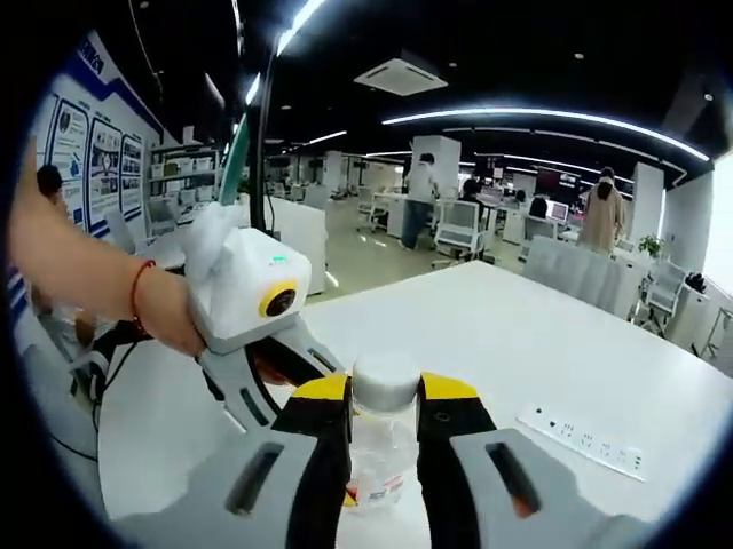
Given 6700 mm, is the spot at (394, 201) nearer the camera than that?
Yes.

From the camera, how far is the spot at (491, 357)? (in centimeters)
Approx. 38.2 cm.

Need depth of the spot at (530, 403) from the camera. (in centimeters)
Approx. 26.9 cm.

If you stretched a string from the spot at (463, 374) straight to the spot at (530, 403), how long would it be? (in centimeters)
Approx. 12.6 cm.

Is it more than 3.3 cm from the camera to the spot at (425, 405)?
Yes.

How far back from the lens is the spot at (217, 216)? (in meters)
Approx. 0.106 m.

